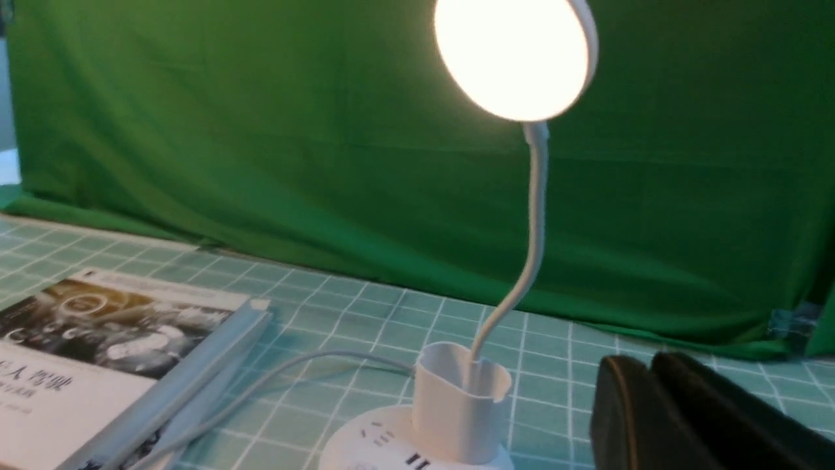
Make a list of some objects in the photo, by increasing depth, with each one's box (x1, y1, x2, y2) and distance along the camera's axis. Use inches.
- white desk lamp: [319, 0, 598, 470], 11.0 in
- magazine: [0, 269, 269, 470], 18.5 in
- green cloth: [7, 0, 835, 358], 23.0 in

